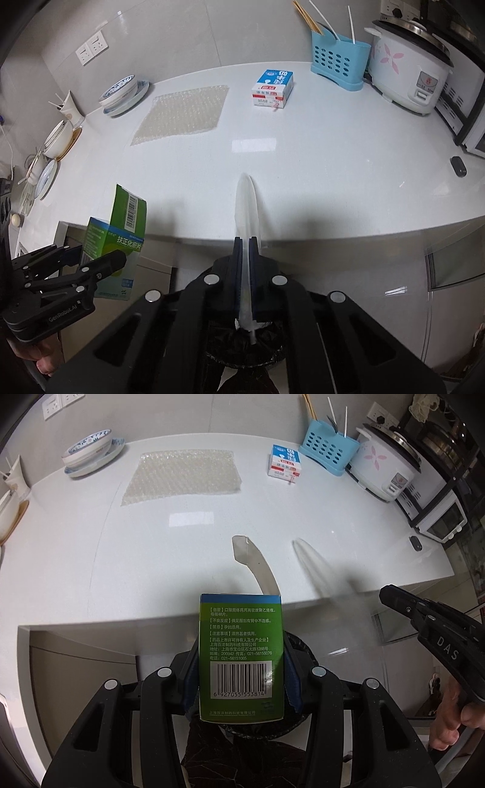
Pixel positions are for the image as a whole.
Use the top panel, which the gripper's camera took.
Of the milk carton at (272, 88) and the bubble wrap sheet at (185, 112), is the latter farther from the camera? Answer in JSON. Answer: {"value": true}
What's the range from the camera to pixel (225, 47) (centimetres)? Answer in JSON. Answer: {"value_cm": 44.4}
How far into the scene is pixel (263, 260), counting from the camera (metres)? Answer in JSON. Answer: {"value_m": 0.096}
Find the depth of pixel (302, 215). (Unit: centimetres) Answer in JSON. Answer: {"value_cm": 23.9}
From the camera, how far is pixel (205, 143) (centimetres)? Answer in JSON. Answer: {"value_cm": 32.9}
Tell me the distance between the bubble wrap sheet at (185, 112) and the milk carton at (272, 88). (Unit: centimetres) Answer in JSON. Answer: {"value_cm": 20.7}
